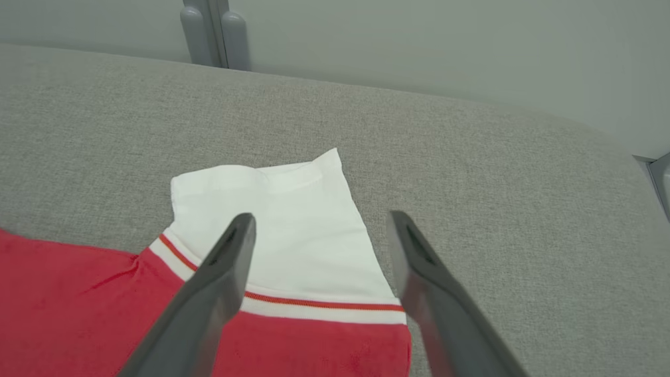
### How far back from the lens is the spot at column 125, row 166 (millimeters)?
It's 229 mm away.

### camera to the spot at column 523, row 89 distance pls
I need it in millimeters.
635 mm.

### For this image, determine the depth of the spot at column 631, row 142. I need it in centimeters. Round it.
74 cm, roughly.

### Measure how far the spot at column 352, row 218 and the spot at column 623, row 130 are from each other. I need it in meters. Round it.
About 0.76 m, straight-line.

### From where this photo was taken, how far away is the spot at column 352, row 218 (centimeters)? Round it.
24 cm, roughly.

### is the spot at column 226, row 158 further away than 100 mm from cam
Yes.

